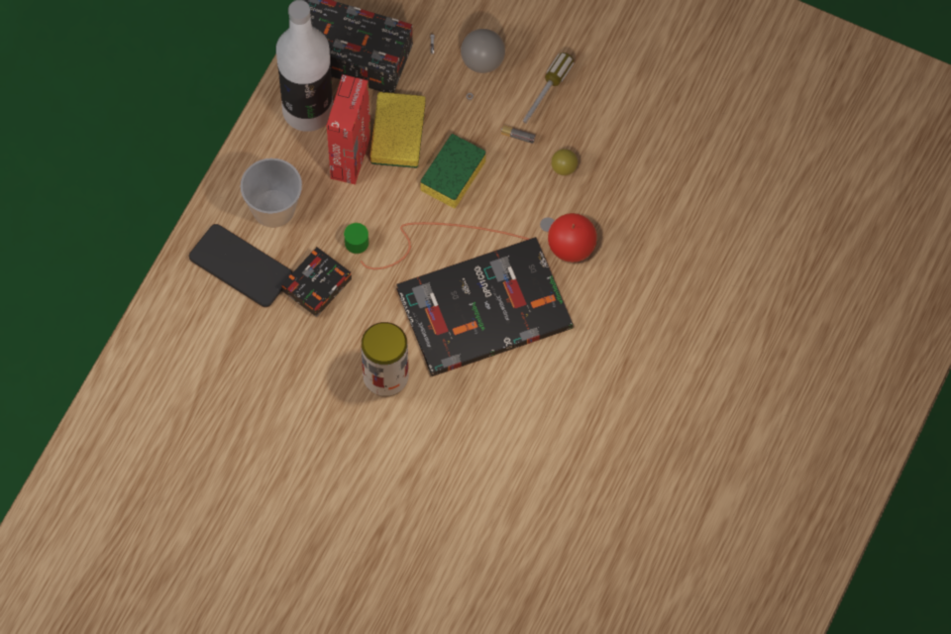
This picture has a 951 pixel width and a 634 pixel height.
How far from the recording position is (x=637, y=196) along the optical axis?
4875mm

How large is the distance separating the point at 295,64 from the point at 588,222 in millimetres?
481

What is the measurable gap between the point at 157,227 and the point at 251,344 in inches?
33.87

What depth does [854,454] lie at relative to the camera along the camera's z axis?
15.458 ft

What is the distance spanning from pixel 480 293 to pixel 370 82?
0.380 metres

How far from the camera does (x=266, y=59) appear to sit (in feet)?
18.759

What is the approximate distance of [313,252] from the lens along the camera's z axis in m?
4.806

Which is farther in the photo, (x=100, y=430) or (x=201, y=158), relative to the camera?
(x=201, y=158)

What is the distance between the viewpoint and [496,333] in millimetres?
4766

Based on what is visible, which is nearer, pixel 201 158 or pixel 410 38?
pixel 410 38

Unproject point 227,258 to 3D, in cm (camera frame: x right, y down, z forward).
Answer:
(-36.1, -8.6, 482.2)

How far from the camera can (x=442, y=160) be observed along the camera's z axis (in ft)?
15.946

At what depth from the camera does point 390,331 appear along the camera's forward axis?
465.2 cm

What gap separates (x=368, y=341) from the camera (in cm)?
464.5

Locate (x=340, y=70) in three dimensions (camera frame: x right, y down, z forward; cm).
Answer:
(-20.1, -36.6, 492.4)

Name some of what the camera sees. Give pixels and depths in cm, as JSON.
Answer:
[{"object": "box", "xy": [316, 281], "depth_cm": 478.7}]

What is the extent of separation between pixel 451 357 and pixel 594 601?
41.6 cm
